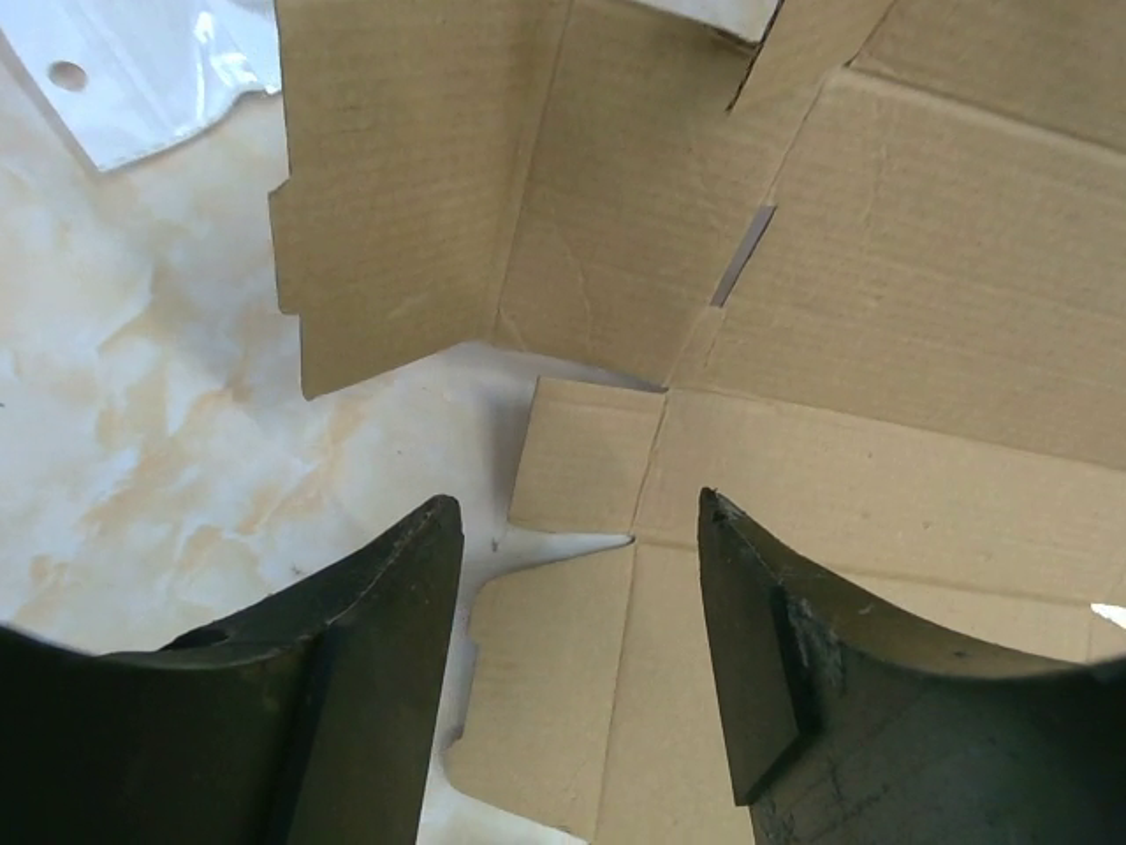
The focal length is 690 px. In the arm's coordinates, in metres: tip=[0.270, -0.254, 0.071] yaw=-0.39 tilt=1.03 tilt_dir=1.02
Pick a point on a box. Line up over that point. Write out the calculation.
Box: at (854, 245)
Spot straight below the gripper: (531, 514)
Offset right in the image: about 0.065 m
Offset up in the image: about 0.062 m
Image right, in the arm's axes = (cos(yaw), sin(yaw)) = (cos(-0.39), sin(-0.39)) = (0.925, -0.380)
Image up, in the arm's axes = (-sin(yaw), cos(yaw)) = (0.380, 0.925)
Move = offset right * image right + offset up * image up = 0.065 * (0.925, -0.380) + 0.062 * (0.380, 0.925) = (0.084, 0.033) m
Target = tip + move = (0.270, -0.254) + (0.084, 0.033) = (0.354, -0.221) m
Distance to move = sqrt(0.084^2 + 0.033^2) = 0.090 m
Lined up to begin with (within 0.02 m)? 0.090 >= 0.02, so no
